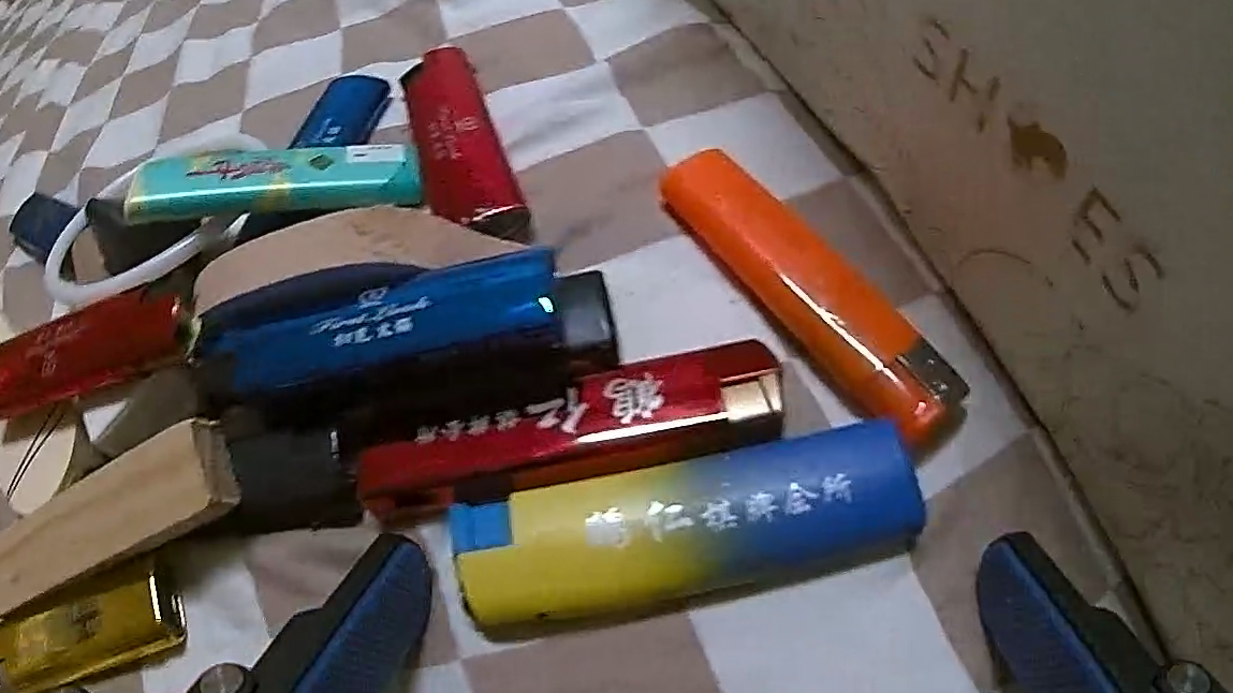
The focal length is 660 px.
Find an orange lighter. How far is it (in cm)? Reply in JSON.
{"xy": [803, 289], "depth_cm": 13.1}
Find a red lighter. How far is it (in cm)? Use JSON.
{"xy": [572, 428], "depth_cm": 11.2}
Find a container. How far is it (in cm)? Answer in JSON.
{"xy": [1082, 47], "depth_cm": 7.6}
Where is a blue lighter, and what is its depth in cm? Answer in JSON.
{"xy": [384, 321], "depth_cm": 11.2}
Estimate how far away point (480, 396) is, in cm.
11.6
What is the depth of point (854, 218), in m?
0.153
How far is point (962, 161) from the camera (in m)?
0.118
